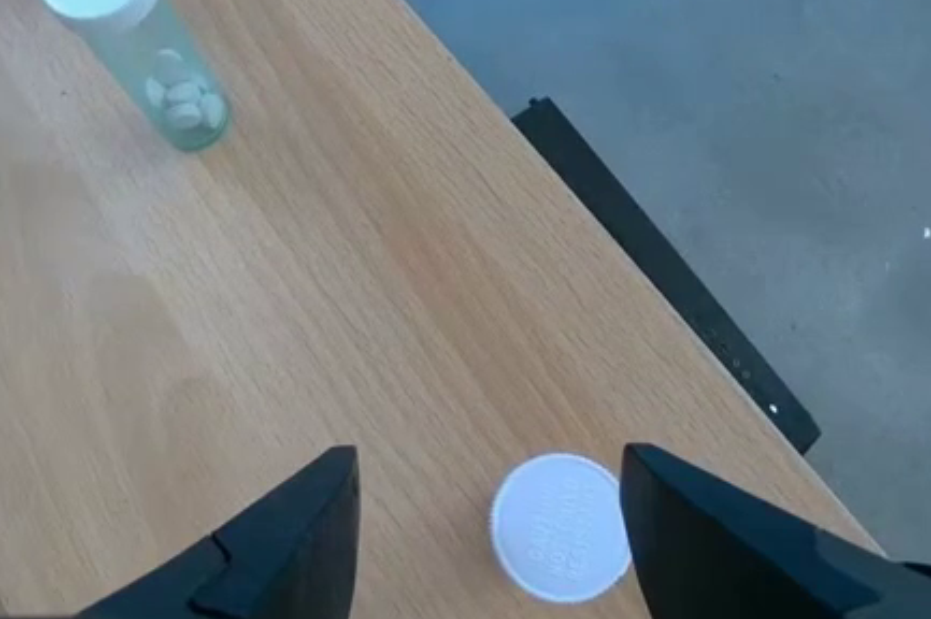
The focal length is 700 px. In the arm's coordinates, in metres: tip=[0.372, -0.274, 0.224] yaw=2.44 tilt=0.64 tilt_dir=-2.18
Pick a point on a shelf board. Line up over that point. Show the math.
Shelf board: at (164, 332)
Going straight down, the gripper lands at: (501, 484)
Error right in the image ≈ -0.097 m
Error up in the image ≈ 0.049 m
Image right, in the arm's axes = (cos(yaw), sin(yaw)) = (cos(2.44), sin(2.44)) = (-0.764, 0.645)
Image up, in the arm's axes = (-sin(yaw), cos(yaw)) = (-0.645, -0.764)
Move = error right · image right + error up · image up = -0.097 · (-0.764, 0.645) + 0.049 · (-0.645, -0.764) = (0.043, -0.100) m
New position = tip + move = (0.372, -0.274) + (0.043, -0.100) = (0.415, -0.374) m
Distance to move = √(0.043² + (-0.100)²) = 0.109 m
Lined up before the move (within 0.02 m)? 0.109 ≥ 0.02, so no
